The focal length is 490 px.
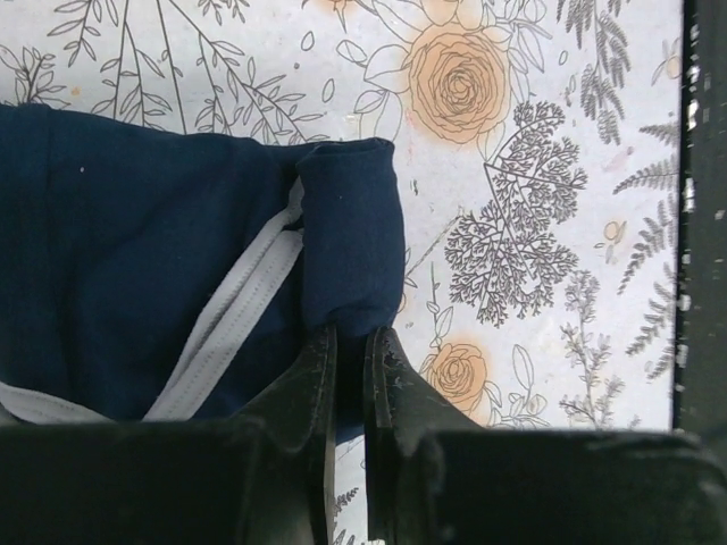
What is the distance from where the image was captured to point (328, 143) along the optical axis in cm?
13.6

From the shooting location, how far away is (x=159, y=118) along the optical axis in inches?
5.48

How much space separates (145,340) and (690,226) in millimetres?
226

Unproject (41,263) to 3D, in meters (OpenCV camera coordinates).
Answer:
(-0.082, -0.002, 0.124)

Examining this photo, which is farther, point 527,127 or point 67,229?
point 527,127

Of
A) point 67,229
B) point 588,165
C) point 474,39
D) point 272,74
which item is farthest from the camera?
point 588,165

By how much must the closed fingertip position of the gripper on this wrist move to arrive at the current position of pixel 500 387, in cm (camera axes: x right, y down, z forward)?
(5.6, 2.5, 4.4)

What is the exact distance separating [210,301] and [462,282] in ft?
0.298

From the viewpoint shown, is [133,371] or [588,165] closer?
[133,371]

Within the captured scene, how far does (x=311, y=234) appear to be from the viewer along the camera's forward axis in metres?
0.133

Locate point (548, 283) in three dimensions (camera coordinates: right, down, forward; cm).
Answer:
(7.4, 0.4, 19.4)

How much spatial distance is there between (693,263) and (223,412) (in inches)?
8.35

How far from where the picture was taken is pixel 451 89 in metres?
0.169

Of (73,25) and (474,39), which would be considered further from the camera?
(474,39)

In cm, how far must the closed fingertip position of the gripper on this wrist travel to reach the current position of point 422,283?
3.8

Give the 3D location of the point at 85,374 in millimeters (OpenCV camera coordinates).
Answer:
(-75, 27, 131)

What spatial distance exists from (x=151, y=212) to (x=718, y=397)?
26.8 centimetres

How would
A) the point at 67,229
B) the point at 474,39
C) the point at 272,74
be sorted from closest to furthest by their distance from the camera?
1. the point at 67,229
2. the point at 272,74
3. the point at 474,39

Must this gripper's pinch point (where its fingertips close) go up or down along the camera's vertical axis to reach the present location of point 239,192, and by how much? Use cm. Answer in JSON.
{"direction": "up", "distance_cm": 4.3}

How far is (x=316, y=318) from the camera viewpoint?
136 mm

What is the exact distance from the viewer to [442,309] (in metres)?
0.179

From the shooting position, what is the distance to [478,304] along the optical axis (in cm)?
18.4

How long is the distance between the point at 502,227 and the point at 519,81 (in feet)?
0.176

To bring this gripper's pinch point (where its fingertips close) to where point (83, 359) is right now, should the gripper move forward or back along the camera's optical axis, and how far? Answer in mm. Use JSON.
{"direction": "back", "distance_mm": 19}

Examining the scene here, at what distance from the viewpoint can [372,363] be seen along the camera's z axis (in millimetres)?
108

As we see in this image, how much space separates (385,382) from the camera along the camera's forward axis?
9.7cm

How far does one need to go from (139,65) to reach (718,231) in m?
0.246
